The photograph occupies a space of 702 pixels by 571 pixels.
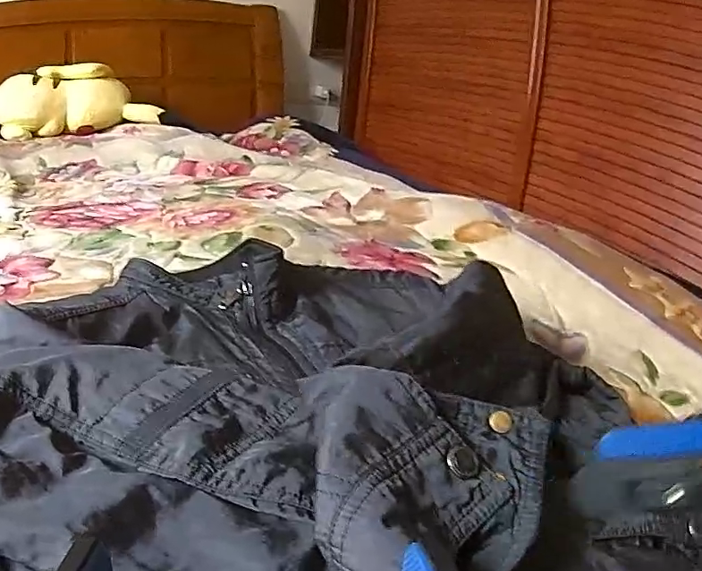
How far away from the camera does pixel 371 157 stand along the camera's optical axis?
150.3cm

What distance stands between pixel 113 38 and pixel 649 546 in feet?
5.939

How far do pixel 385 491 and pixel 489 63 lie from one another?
1.196 m

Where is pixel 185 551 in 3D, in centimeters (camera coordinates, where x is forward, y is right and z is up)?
(22.9, -7.6, -12.3)

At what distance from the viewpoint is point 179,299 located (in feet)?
1.623

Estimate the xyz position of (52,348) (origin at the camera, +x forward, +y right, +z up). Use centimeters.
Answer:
(32.4, -19.4, -3.5)

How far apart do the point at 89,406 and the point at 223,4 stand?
5.766 ft

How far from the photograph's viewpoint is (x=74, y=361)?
32.0 cm

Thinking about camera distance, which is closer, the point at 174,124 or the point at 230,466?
the point at 230,466

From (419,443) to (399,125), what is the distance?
4.493 feet

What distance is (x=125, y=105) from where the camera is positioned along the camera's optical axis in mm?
1402

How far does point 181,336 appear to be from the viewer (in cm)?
43.2

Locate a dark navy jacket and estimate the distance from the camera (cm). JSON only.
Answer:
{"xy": [233, 454], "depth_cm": 30.1}

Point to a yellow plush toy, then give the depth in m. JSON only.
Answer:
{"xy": [63, 101], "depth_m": 1.299}

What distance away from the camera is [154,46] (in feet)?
5.249

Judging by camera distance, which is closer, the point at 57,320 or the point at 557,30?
the point at 57,320

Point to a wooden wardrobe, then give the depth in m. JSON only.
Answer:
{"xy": [629, 33], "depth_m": 0.883}

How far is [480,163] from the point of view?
1.260 meters

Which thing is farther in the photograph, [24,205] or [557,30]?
[557,30]

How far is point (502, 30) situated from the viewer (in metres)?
1.153
